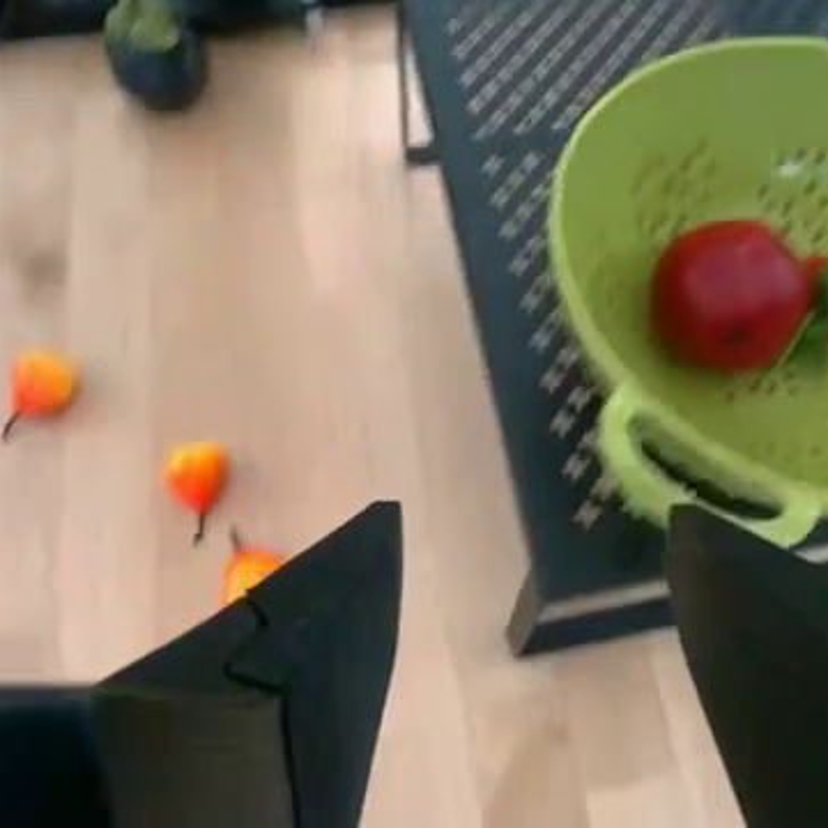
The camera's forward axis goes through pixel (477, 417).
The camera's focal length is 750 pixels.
The camera defines the axes x forward, y left, z up. What's the position of the green colander relative to it in m? [0.245, -0.105, 0.092]
